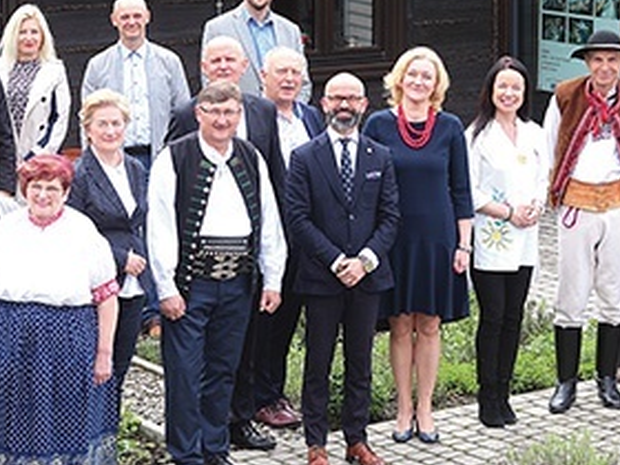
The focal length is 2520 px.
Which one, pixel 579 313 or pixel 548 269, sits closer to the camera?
pixel 579 313

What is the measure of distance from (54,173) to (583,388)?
13.0 feet

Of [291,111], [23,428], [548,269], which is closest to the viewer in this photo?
[23,428]

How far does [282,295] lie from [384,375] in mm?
1157

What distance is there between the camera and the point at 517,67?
12125mm

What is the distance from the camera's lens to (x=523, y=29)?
19770 millimetres

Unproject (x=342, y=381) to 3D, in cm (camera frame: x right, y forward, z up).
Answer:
(16, 1266, -75)

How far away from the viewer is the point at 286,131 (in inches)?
475

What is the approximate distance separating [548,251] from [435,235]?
18.0 feet

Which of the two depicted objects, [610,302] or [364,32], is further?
[364,32]

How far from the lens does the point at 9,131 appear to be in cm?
1319

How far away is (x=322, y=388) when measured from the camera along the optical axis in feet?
37.5

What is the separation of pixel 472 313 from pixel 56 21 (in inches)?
180

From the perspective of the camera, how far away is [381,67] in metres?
19.0

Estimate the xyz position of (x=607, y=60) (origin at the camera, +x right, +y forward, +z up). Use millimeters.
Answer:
(1465, 12366, 844)

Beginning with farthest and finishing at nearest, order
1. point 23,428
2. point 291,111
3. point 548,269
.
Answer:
point 548,269, point 291,111, point 23,428

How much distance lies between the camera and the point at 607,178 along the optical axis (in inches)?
490

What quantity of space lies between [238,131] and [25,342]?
6.28ft

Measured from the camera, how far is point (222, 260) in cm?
1113

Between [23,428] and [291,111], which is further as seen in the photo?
[291,111]

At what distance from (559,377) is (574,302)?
0.40m

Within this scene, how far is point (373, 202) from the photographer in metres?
11.4

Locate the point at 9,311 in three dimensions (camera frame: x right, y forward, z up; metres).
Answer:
(-1.21, 10.16, -0.32)
